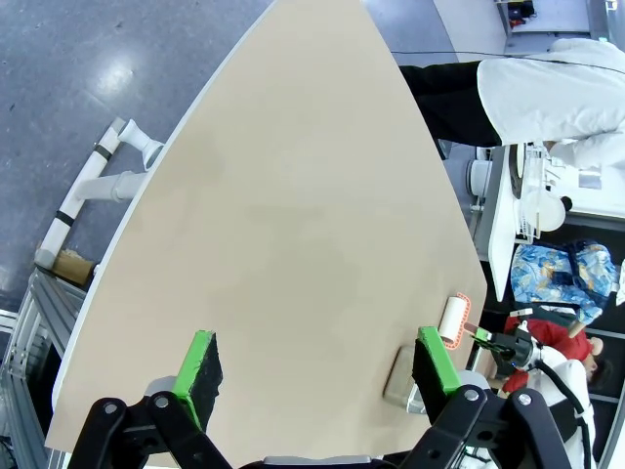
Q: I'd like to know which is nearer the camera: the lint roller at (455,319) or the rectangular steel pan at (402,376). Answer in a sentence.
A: Of the lint roller at (455,319) and the rectangular steel pan at (402,376), nearest the camera position is the rectangular steel pan.
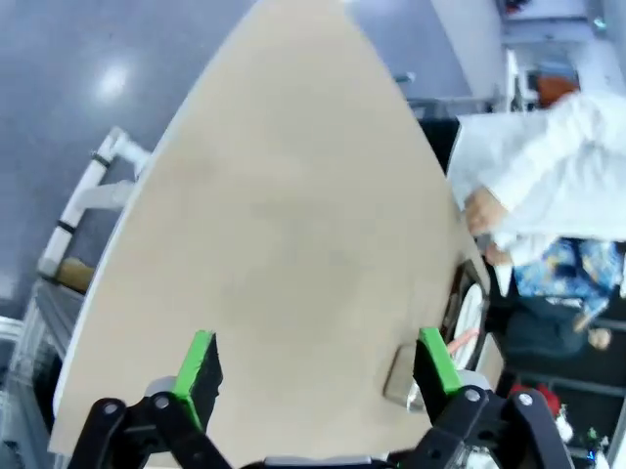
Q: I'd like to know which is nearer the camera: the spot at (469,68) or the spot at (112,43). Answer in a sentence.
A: Of the spot at (469,68) and the spot at (112,43), nearest the camera position is the spot at (112,43).
